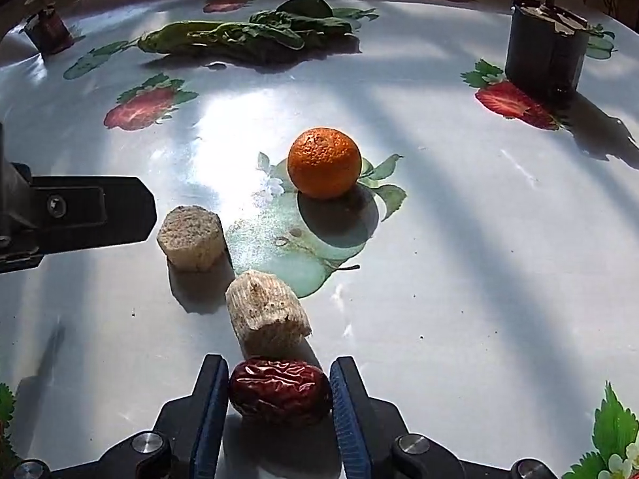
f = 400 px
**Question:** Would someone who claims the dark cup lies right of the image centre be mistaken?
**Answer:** no

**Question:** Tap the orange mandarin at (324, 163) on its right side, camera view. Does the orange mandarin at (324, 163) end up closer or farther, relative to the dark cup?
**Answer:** farther

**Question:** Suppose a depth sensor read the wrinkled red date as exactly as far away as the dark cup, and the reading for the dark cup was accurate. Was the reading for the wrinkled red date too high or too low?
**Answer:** too high

